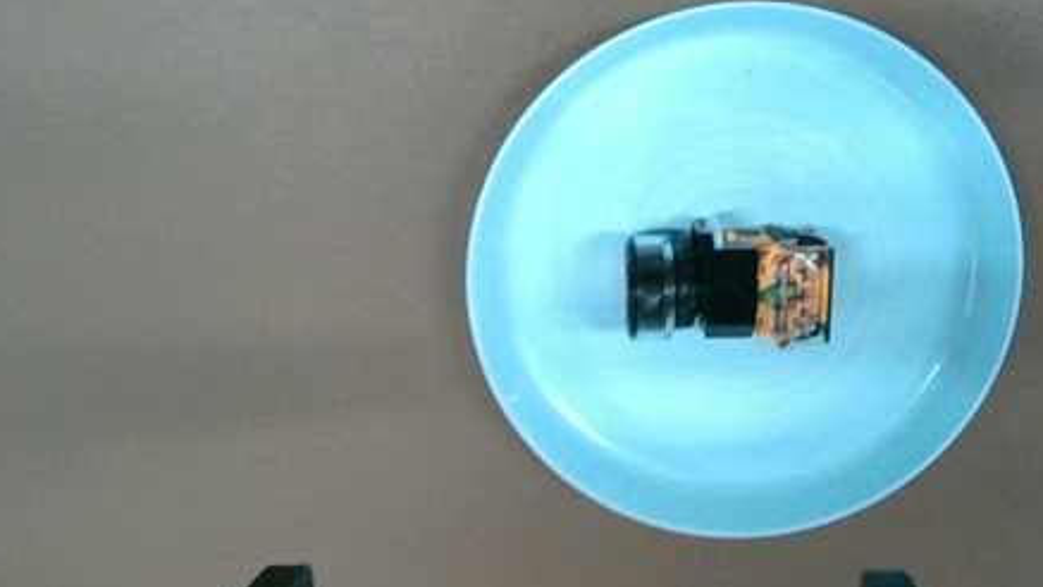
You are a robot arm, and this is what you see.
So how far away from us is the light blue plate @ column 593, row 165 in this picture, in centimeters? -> 31.2 cm.
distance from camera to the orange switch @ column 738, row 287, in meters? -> 0.296 m.
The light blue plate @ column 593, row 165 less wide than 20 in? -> Yes.
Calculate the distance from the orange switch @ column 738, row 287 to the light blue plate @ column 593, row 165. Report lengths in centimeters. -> 6.5 cm.
